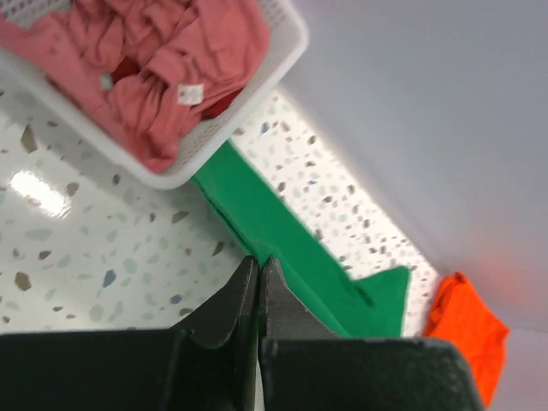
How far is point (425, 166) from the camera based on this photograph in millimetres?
588

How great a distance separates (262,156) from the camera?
55.5 cm

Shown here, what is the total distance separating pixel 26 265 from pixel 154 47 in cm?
29.1

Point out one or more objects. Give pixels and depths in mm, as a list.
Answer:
- pink shirt (171, 60): 385 mm

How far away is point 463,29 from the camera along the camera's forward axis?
391 millimetres

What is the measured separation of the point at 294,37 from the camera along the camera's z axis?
486 millimetres

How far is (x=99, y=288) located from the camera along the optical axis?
0.399m

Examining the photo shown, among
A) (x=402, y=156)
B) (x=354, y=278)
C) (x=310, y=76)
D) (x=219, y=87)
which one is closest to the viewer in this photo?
(x=219, y=87)

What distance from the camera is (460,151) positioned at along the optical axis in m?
0.528

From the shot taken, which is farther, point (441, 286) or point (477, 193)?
point (441, 286)

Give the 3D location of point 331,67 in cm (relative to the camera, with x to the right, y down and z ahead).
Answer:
(8.2, -22.2, 52.4)

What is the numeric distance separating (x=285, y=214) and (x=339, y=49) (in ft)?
0.877

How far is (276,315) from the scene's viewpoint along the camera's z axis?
0.269ft

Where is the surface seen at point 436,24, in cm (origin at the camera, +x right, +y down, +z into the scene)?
(19.1, -22.4, 40.1)

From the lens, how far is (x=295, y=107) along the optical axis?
23.92 inches

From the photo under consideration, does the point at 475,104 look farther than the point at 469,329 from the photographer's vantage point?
No

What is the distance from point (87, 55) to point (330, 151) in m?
0.417

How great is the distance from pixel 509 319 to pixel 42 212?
1.042 meters
